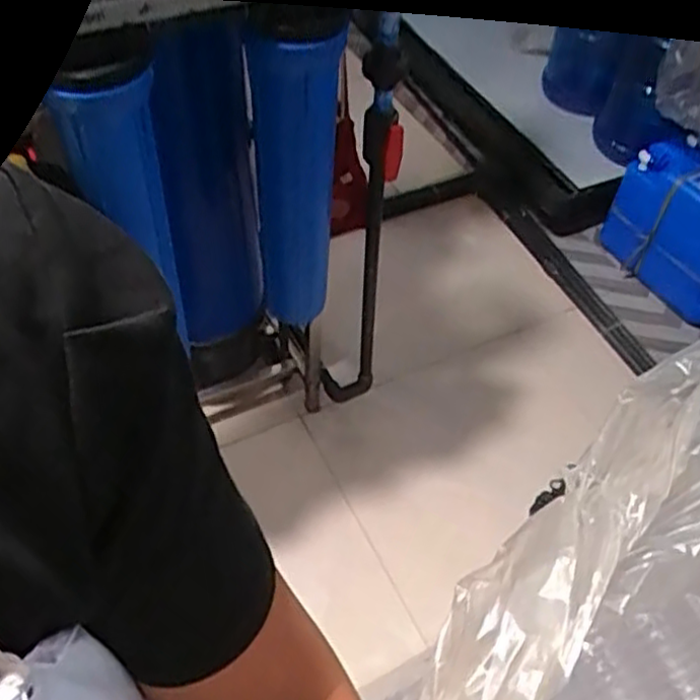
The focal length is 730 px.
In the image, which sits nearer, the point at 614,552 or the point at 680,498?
the point at 614,552

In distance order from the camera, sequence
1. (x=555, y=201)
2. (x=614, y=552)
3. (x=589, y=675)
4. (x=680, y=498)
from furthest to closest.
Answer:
(x=555, y=201) > (x=589, y=675) > (x=680, y=498) > (x=614, y=552)

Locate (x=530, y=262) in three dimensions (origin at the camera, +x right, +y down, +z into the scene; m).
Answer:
(0.513, -0.250, 2.072)

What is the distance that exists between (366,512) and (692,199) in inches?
46.24

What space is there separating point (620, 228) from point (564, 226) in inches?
7.93

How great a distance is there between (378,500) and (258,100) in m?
0.865

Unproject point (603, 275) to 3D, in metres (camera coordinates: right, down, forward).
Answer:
(0.718, -0.211, 2.065)

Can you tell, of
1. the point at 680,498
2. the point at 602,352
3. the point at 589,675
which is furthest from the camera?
the point at 602,352

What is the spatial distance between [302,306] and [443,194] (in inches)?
48.29

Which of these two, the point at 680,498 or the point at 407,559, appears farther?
the point at 407,559

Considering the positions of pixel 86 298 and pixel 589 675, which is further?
pixel 589 675

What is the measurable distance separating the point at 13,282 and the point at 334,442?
141.4 centimetres

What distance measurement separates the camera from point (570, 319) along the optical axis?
77.70 inches

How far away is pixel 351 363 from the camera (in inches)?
60.21

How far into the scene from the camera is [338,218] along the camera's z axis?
128.4cm

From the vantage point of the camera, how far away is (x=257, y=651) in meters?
0.336

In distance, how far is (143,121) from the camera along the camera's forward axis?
0.829 m

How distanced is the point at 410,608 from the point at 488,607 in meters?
0.965

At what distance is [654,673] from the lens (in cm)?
71.0

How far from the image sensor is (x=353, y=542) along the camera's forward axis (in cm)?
151.6

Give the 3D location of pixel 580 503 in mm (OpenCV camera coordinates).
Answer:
(185, 123, 584)

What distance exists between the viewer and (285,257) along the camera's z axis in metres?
1.154

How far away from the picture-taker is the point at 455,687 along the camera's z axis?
1.654ft
